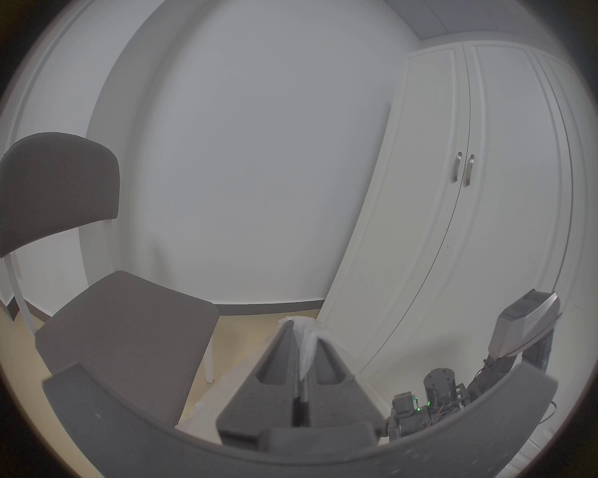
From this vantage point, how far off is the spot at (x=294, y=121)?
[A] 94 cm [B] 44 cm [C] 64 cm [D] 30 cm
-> C
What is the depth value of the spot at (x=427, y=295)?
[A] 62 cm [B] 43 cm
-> B
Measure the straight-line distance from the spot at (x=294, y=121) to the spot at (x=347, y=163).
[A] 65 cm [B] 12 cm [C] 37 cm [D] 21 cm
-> C
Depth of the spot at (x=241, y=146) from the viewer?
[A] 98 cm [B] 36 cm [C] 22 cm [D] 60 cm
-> D
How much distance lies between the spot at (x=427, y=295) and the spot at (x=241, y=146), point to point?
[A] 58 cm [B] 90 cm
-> B
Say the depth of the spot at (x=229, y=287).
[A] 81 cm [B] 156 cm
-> A
